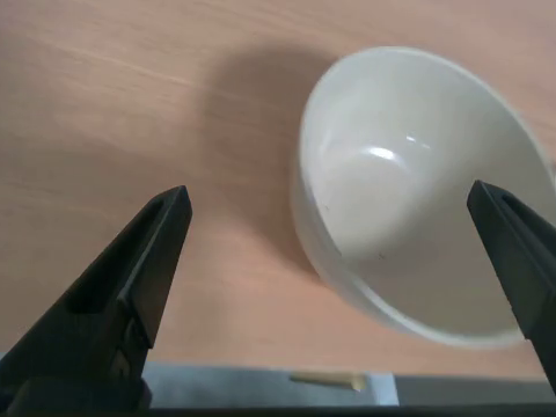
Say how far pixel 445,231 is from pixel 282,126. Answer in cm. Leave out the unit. 11.3
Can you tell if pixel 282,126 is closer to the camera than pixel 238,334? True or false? False.
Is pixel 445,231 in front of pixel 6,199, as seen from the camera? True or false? False.
